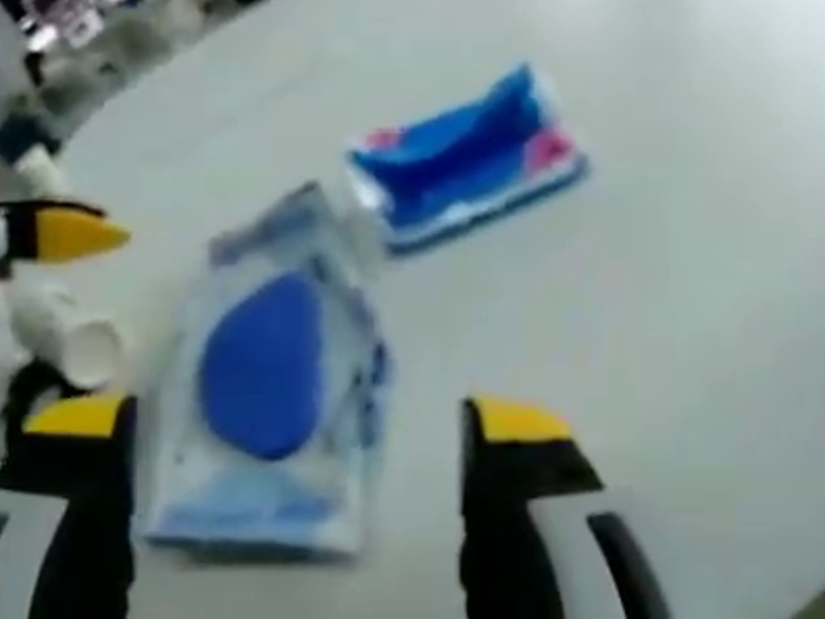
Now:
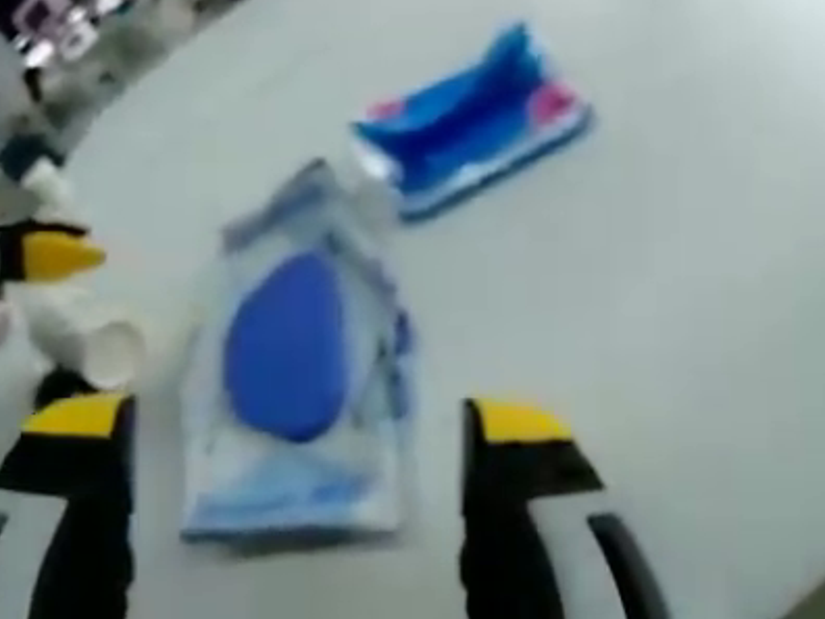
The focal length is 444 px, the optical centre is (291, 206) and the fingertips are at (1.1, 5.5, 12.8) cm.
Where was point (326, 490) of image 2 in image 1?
[291, 509]
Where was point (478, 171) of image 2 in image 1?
[468, 211]
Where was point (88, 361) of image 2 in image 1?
[67, 357]
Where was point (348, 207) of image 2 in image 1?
[337, 234]
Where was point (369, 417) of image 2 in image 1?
[340, 443]
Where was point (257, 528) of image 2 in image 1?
[219, 539]
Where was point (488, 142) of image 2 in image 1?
[482, 183]
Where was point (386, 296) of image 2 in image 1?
[365, 327]
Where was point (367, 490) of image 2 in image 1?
[332, 513]
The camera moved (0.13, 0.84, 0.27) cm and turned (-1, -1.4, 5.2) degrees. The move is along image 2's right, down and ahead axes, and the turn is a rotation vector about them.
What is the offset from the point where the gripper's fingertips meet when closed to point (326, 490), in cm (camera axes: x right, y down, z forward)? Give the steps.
Same point in image 1: (291, 509)
Lens distortion: too large to triangulate
Estimated depth ≈ 15.7 cm
Right of the camera ≈ 1.4 cm
Down from the camera ≈ 11.8 cm
Offset = (right, down, depth) - fingertips = (1.4, 11.8, 15.7) - (1.1, 5.5, 12.8) = (0.3, 6.3, 2.9) cm
Is that point where the fingertips would close? no
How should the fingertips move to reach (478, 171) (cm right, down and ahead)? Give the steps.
Same point in image 1: (468, 211)
Lens distortion: small
Without the rotation = (468, 211) rotated by (1, 1.4, -5.2) degrees = (480, 187)
Shift in y = 187 - 171 = 16 px
Pixels from centre = 187 - 206 = -19 px
Depth = (focal length × move down - pixels from centre × move ahead) / shift = (444 × 0.84 - (-19) × 0.27) / 16 = (372.96 - (-5.13)) / 16 = 378.09 / 16 = 23.6 cm
Right of the camera ≈ 10.6 cm
Down from the camera ≈ -2.0 cm
Offset = (right, down, depth) - fingertips = (10.6, -2.0, 23.6) - (1.1, 5.5, 12.8) = (9.5, -7.5, 10.8) cm
Is that point where the fingertips would close? no
